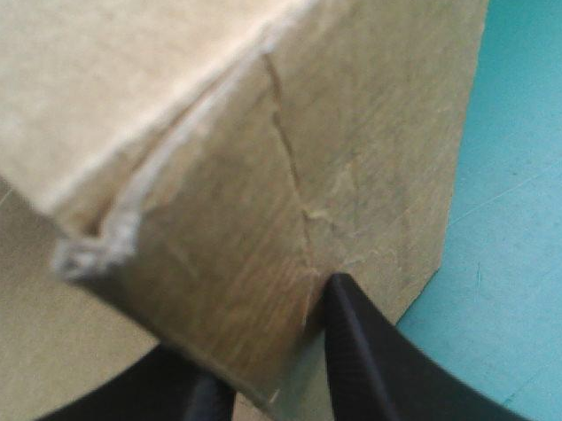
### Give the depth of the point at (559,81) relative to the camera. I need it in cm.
The point at (559,81) sits about 23.2cm away.

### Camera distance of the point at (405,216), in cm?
Somewhere near 13.4cm.

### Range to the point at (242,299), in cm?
Looks like 7.9cm.

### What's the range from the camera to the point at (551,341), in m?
The camera is 0.191m from the point at (551,341).

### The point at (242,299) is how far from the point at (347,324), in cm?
2.7cm

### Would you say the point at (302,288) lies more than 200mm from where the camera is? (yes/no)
No.

